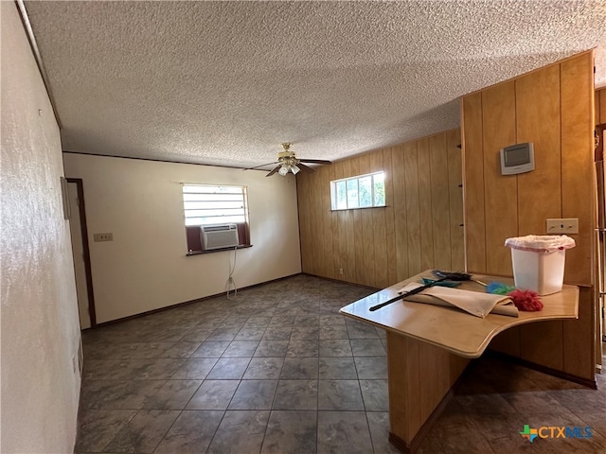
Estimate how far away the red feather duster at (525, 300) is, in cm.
122.1
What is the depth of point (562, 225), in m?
1.72
